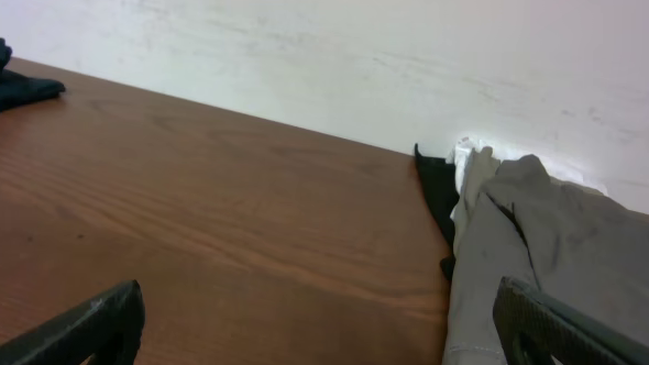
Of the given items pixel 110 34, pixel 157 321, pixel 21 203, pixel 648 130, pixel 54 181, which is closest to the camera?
pixel 157 321

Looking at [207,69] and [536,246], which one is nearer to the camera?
[536,246]

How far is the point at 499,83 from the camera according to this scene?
541 mm

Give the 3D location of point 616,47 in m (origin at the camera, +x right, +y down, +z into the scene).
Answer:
(0.404, -0.187, 0.498)

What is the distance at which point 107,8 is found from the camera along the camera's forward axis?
58.7 cm

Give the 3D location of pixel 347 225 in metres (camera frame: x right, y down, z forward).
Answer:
(0.026, 0.050, 0.416)

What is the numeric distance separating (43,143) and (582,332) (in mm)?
550

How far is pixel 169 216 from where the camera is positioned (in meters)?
0.37

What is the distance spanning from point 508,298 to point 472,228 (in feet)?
1.03

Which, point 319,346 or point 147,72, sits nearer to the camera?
point 319,346

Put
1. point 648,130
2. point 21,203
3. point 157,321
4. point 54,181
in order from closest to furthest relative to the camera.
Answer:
point 157,321, point 21,203, point 54,181, point 648,130

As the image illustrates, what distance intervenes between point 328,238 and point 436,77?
32.3 centimetres

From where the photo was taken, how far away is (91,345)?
0.243 ft

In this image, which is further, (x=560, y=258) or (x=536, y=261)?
(x=560, y=258)

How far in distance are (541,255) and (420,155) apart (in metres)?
0.28

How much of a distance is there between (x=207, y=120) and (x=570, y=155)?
58.9 cm

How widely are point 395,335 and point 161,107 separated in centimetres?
51.3

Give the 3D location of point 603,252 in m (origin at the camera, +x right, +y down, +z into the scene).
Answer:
(0.321, 0.080, 0.416)

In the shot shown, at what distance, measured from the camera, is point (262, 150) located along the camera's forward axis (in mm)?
533

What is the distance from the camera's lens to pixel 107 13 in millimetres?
593

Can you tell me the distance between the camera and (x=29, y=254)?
0.29 meters

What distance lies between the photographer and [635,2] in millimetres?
471

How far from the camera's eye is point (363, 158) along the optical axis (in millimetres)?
573
